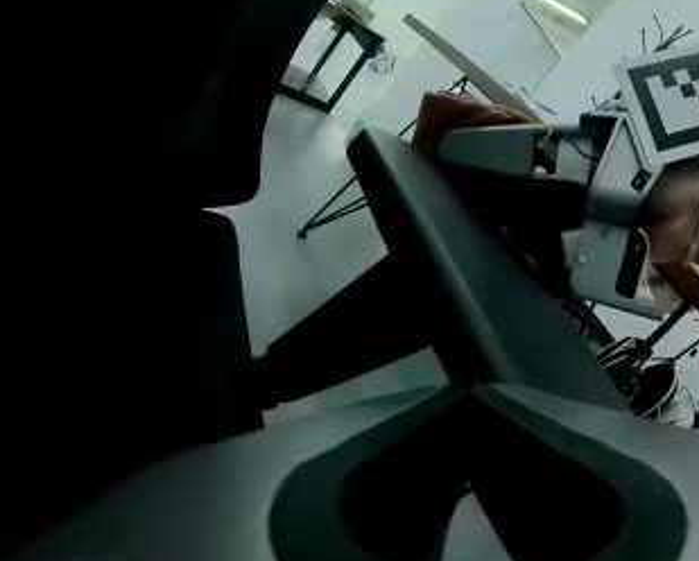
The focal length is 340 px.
<question>Looking at this photo, is the spot at x=462, y=111 or the spot at x=643, y=84 farther from where the picture was taken?</question>
<answer>spot at x=462, y=111</answer>
<question>I'm wondering how far the spot at x=587, y=80 is from the spot at x=462, y=111. [mm]</question>
<answer>2368</answer>
<question>How far is the spot at x=643, y=84 away from the spot at x=688, y=102 (mm)?</question>
<answer>27</answer>
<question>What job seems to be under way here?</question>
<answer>Unclear; no specific task is evident.</answer>
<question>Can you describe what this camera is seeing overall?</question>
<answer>The view is tilted and dark, with large black shapes filling the left side and a dark gripper-like part at the bottom. Beyond them is a bright room with a pale floor, a dark-legged table and thin black metal legs. On the right are grey equipment, a reddish-brown item and a black-and-white square marker.</answer>
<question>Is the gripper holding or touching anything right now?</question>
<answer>The gripper doesn't appear to be holding anything, though the picture is too dark to be certain.</answer>
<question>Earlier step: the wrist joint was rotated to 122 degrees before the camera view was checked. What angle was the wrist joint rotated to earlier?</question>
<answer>The wrist joint was rotated to 122 degrees.</answer>
